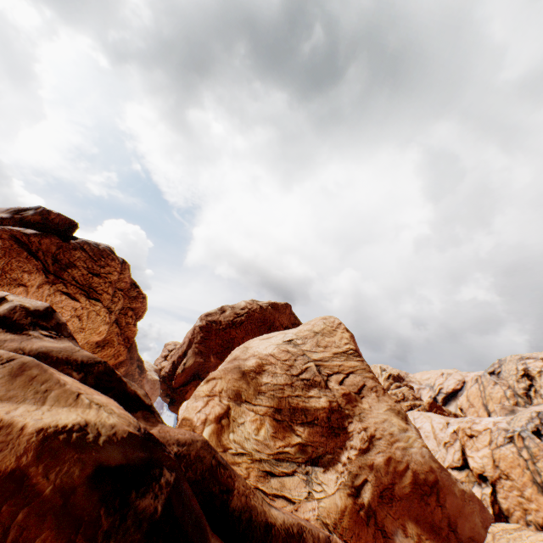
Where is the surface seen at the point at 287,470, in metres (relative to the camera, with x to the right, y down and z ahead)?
(1.29, 16.31, 22.25)

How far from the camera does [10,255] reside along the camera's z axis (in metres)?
21.1

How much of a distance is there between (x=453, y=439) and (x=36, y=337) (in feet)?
192

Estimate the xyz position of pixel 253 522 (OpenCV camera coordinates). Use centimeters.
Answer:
(-34, 464, 502)

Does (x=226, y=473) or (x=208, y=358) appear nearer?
(x=226, y=473)

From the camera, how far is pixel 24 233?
75.7ft

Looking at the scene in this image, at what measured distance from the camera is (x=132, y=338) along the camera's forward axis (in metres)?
32.4

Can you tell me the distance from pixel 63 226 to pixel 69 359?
29.1 m

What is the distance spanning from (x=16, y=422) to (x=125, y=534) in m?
1.21

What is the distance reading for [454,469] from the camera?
41.0m

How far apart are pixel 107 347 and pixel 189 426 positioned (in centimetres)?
1216

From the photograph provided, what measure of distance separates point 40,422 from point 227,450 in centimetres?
2566

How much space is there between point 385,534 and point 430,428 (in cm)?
4642

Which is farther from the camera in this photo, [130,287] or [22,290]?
[130,287]

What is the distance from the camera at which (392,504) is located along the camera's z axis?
20.7m

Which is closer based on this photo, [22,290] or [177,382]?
[22,290]

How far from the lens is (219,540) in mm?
2938

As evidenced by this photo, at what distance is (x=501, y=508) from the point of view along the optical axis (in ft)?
108

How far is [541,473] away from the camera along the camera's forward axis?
31344 mm

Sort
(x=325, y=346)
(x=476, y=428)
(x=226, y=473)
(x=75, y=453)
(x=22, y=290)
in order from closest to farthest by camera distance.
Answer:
(x=75, y=453), (x=226, y=473), (x=22, y=290), (x=325, y=346), (x=476, y=428)

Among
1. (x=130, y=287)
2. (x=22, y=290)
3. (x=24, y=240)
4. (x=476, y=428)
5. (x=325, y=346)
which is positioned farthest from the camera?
(x=476, y=428)

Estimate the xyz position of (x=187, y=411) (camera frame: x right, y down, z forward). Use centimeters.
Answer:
(-852, 1417, 2741)

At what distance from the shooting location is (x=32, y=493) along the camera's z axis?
1.84 metres
